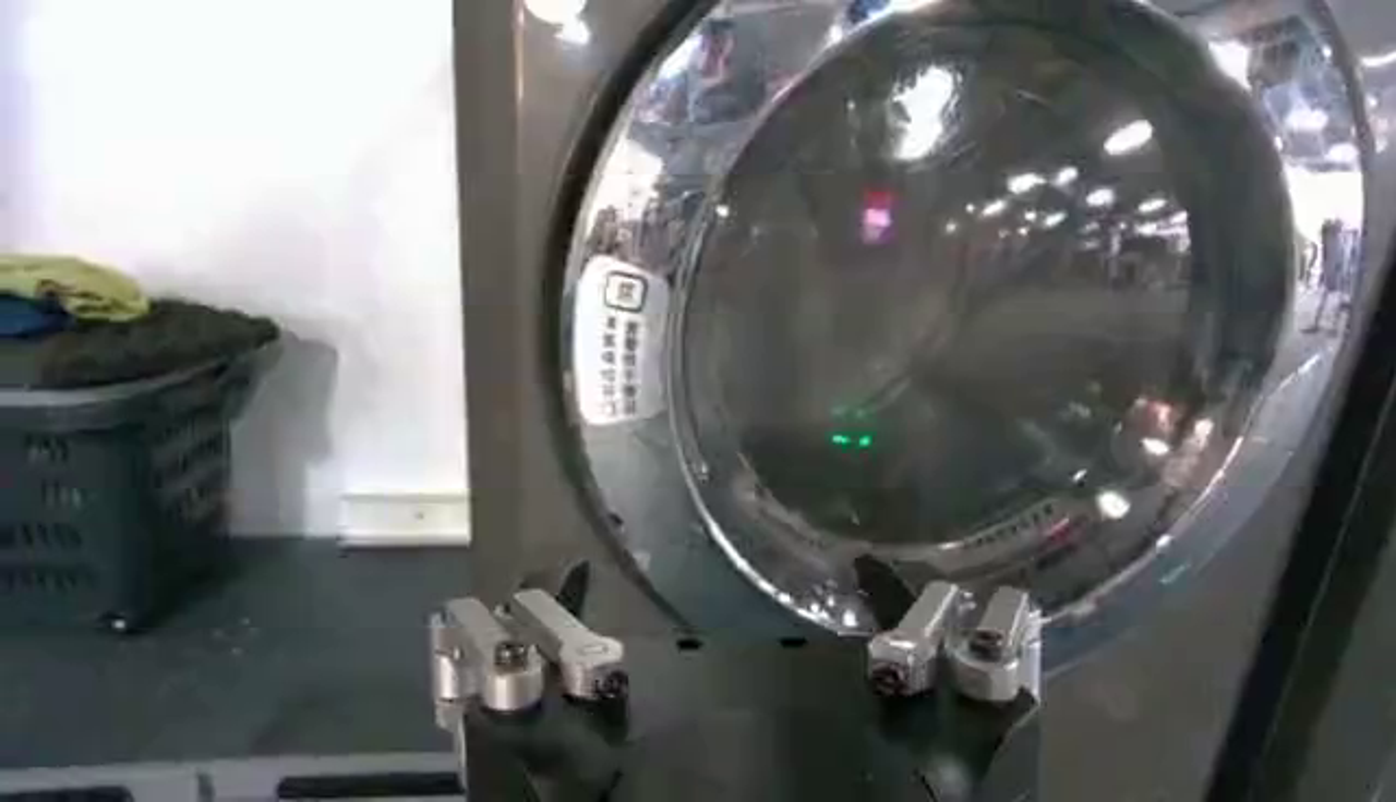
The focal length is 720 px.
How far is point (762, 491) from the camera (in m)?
0.511
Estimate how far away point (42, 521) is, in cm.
86.1
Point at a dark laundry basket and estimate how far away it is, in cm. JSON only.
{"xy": [123, 471], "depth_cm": 87.2}
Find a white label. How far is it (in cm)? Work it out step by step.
Pixel: (616, 338)
Opposite edges: (615, 423), (622, 261)
Span in pixels = sqrt((622 - 615)**2 + (423 - 261)**2) = 162 px
Physical span ~ 9.4 cm
Distance from the camera = focal length * physical span / span in pixels = 720 * 9.4 / 162 = 41.8 cm
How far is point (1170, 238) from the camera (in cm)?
50.2
